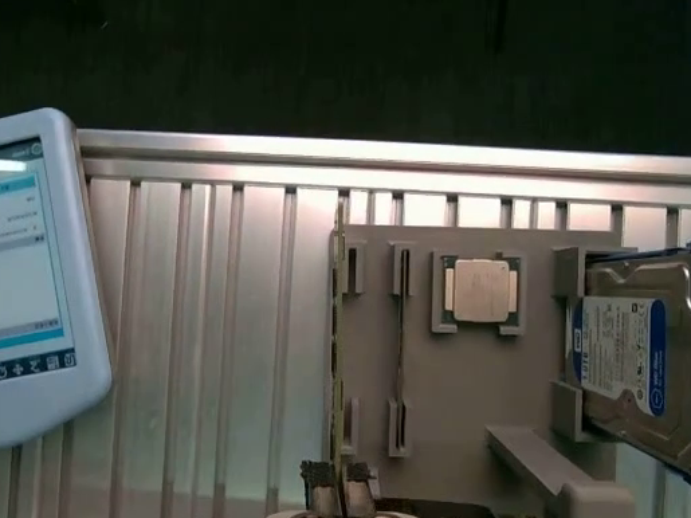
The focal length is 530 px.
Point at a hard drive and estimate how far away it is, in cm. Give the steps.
Location: (654, 354)
Opposite edges: (654, 252), (654, 455)
Size in pixels = 455 - 252 = 203 px
Actual size: about 10.3 cm
Distance from the camera = focal length * actual size / size in pixels = 530 * 10.3 / 203 = 26.9 cm
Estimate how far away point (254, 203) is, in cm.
39.7
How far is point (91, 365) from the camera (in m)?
0.356
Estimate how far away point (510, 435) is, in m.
0.360
